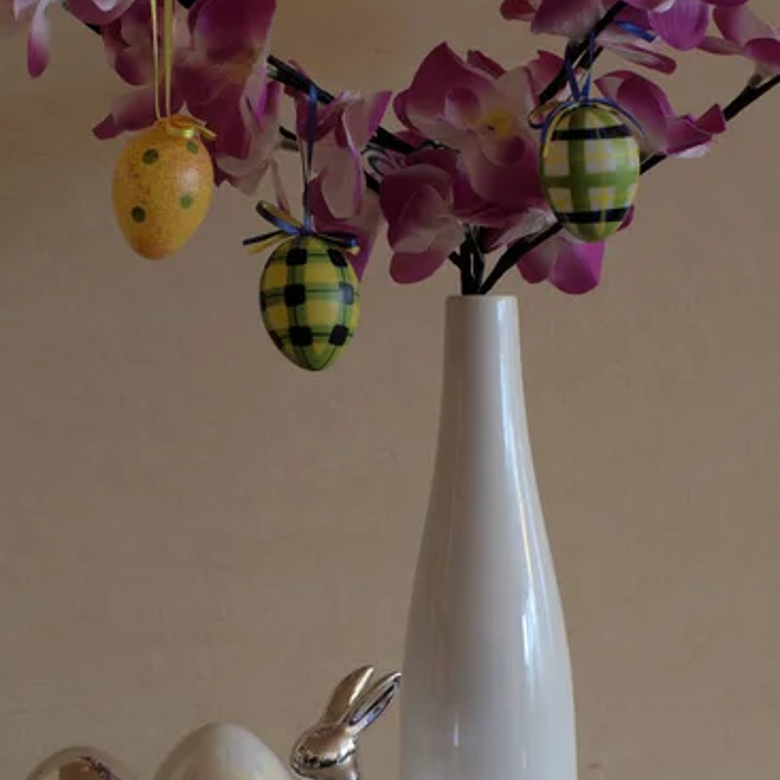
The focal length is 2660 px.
1. From where this photo was taken, how far away is the string hanging egg at (307, 278)?
1033 millimetres
2. In three-dimensional space, how far apart are the yellow and black checkered egg at (591, 169) and the white ceramic vase at (484, 661)?
210 millimetres
3. So which is further, the spot at pixel (231, 216) or the yellow and black checkered egg at (591, 169)?
the spot at pixel (231, 216)
4. I need to know which is nearer the camera, the spot at pixel (143, 175) or the spot at pixel (732, 163).
the spot at pixel (143, 175)
5. the depth at the white ceramic vase at (484, 661)?
1069 millimetres
6. How far would I have to move to get from the spot at pixel (143, 175) to the string hanging egg at (307, 278) in a straight line?
76 millimetres
